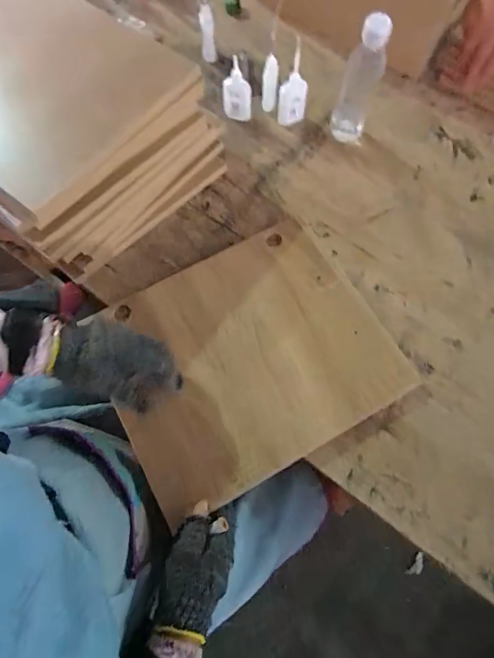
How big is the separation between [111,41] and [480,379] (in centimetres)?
68.6

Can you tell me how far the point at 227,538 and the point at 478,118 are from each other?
2.471 ft

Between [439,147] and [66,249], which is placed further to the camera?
[439,147]

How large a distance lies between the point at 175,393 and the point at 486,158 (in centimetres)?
61.4

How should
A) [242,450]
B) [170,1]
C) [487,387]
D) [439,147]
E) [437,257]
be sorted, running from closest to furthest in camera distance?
[242,450] → [487,387] → [437,257] → [439,147] → [170,1]

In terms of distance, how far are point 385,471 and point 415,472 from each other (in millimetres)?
36

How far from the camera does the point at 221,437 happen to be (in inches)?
19.01

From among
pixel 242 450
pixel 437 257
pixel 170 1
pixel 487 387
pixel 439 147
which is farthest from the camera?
pixel 170 1

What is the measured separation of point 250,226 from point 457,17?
0.49 m

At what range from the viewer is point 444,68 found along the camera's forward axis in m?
0.67

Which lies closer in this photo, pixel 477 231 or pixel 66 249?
pixel 66 249

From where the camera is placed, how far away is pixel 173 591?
0.39 meters

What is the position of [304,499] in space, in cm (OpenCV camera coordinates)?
(7.7, 23.1, 52.4)

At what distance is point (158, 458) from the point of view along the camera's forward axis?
475mm

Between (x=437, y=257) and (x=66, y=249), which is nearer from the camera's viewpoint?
(x=66, y=249)

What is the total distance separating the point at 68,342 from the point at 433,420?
1.485ft

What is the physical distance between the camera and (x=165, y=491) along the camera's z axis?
45.7 centimetres

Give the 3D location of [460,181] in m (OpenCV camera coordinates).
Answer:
(0.341, -0.237, 0.618)

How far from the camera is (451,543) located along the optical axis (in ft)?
1.45

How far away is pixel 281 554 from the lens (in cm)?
50.4

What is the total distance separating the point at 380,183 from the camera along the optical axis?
0.62 meters

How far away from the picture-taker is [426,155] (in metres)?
0.63

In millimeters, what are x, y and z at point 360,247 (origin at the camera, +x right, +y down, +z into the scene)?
(172, -123, 585)
